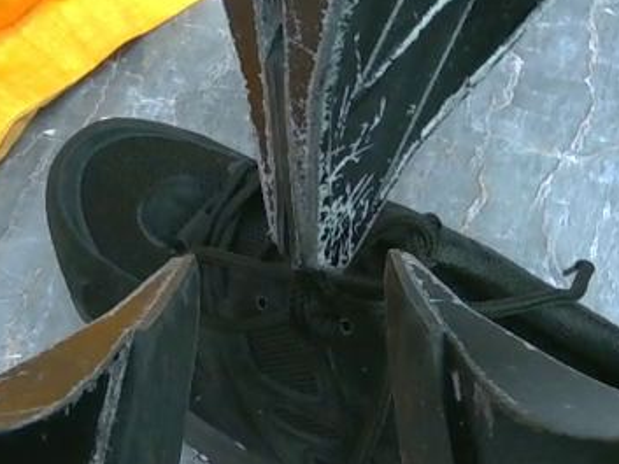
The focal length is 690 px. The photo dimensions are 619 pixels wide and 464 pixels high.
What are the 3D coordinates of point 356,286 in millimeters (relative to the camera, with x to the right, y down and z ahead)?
(13, 15, 193)

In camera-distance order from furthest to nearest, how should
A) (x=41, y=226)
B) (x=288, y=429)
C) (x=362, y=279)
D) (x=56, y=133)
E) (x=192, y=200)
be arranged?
1. (x=56, y=133)
2. (x=41, y=226)
3. (x=192, y=200)
4. (x=288, y=429)
5. (x=362, y=279)

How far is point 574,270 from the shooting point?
0.30 meters

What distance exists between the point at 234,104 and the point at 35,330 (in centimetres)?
14.4

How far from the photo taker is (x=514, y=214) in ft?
1.04

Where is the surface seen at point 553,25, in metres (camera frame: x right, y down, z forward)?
(0.132, -0.112, 0.367)

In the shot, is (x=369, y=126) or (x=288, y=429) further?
(x=288, y=429)

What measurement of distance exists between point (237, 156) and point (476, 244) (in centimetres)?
10.1

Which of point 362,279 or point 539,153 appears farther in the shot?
point 539,153

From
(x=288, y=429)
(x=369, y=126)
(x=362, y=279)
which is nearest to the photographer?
(x=369, y=126)

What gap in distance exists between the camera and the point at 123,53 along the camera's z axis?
369 millimetres

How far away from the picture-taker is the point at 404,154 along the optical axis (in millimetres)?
130

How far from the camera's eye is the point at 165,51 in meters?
0.37

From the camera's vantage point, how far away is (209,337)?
0.730ft

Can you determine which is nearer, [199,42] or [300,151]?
[300,151]

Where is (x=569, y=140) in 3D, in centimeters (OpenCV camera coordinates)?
(12.6, -4.4, 33.3)

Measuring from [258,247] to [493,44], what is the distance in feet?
0.37

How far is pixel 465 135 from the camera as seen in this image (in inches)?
13.24

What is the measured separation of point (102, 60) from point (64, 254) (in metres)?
0.14

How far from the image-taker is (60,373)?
8.5 centimetres

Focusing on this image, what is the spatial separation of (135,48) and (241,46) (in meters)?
0.28

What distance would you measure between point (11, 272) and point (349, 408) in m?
0.19

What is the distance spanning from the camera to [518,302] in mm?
197
